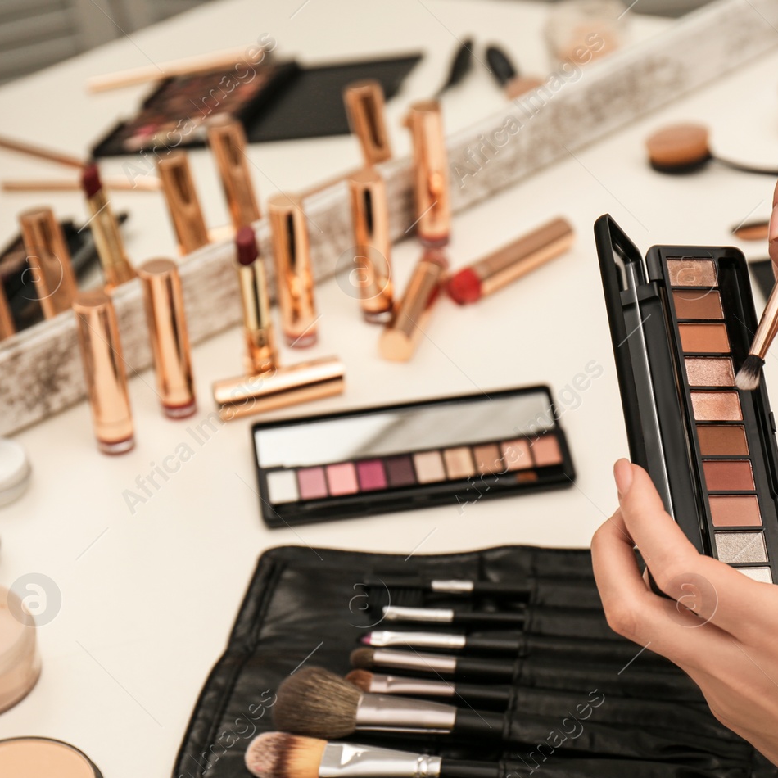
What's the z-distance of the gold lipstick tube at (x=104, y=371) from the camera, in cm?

75.6 centimeters

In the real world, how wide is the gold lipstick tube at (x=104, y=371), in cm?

1.9 centimeters

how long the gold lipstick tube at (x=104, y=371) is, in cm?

7.6 centimeters

